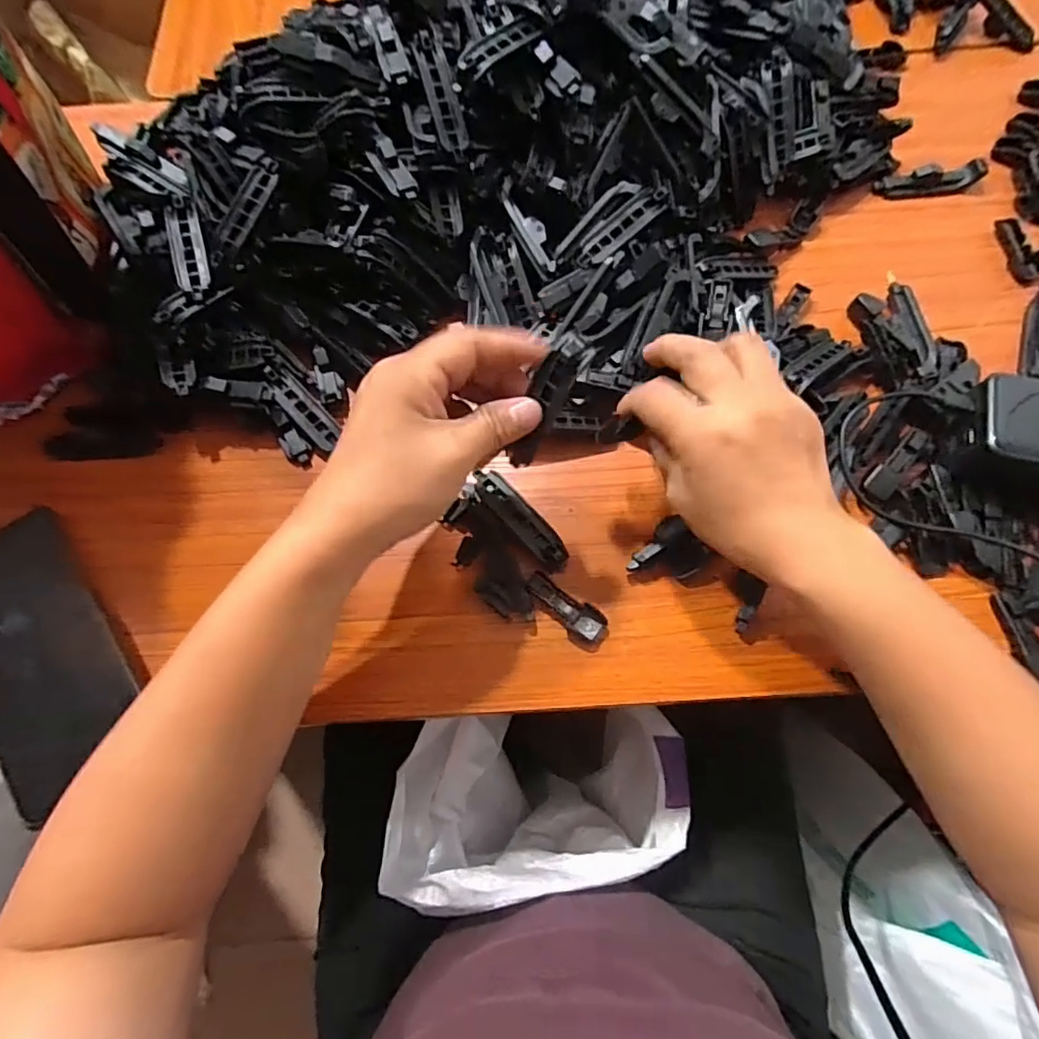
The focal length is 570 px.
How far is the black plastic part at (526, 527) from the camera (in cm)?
34.0
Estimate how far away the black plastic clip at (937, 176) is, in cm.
42.1
